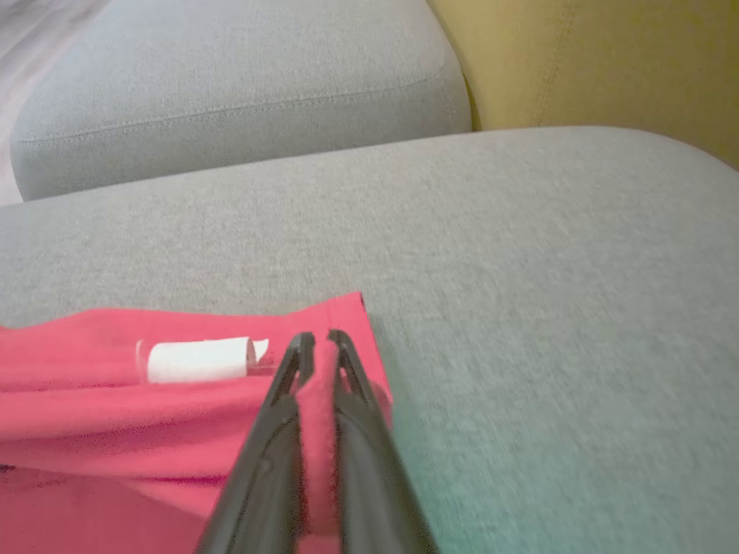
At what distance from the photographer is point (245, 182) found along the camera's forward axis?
0.282m

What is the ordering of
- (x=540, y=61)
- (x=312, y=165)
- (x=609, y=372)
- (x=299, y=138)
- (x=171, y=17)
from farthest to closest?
(x=171, y=17)
(x=299, y=138)
(x=540, y=61)
(x=312, y=165)
(x=609, y=372)

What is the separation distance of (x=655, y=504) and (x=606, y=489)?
0.016 meters

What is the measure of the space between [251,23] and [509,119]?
32.0 centimetres

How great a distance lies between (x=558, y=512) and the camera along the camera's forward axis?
5.39 inches

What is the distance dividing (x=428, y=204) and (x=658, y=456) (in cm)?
16.1

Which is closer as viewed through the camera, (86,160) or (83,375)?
(83,375)

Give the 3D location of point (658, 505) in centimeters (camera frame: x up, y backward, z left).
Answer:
(-7.8, -14.0, -9.9)

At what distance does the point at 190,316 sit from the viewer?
0.548 ft

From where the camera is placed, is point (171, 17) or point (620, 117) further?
point (171, 17)

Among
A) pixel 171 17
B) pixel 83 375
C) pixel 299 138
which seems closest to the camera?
pixel 83 375

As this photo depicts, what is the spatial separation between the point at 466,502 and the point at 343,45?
1.542 ft

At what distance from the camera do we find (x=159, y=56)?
46.1 cm

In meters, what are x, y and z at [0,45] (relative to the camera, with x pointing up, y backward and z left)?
(1.074, -1.668, 1.680)

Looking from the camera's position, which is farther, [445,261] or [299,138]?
[299,138]

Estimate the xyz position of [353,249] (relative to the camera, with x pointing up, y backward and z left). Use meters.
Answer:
(0.015, -0.220, 0.009)

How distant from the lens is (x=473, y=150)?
0.300 m

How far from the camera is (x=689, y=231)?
0.238m

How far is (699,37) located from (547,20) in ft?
0.389

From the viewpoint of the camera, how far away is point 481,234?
23.0 centimetres

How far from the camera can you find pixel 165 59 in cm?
45.7

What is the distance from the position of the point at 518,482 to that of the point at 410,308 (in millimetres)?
83

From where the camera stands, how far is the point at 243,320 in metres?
0.168
